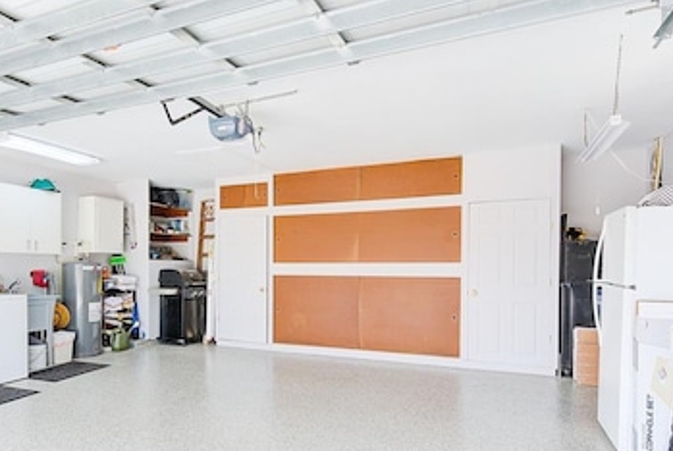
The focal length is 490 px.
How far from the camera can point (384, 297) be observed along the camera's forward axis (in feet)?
22.3

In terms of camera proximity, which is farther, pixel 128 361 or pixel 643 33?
pixel 128 361

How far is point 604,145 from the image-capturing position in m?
4.48

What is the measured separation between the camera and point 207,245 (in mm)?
8464

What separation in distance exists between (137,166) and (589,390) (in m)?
5.90

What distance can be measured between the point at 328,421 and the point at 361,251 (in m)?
3.20

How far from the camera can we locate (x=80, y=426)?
135 inches

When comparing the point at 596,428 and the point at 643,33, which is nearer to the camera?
the point at 643,33

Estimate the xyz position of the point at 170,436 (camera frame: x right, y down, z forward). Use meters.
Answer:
(-1.24, 1.58, 3.36)

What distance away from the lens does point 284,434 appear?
11.8 feet

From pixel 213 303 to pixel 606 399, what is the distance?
5.39 m

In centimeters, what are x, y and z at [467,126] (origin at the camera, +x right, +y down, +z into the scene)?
(120, -94, 528)

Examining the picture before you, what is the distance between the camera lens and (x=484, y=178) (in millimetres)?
6468

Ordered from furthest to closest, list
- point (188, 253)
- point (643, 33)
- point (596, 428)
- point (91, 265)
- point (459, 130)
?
point (188, 253) → point (91, 265) → point (459, 130) → point (596, 428) → point (643, 33)

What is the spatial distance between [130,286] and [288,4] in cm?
602

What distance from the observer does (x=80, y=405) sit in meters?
3.97

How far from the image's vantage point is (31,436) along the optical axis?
10.3 feet

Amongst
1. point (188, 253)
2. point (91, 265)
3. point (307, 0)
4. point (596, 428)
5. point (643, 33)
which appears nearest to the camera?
point (307, 0)

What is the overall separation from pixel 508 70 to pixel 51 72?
3.12 metres

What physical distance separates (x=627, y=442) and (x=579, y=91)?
8.48 ft

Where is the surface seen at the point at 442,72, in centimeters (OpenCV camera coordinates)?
(68, -104, 376)

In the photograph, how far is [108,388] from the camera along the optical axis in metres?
4.61

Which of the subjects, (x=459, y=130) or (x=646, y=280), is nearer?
(x=646, y=280)
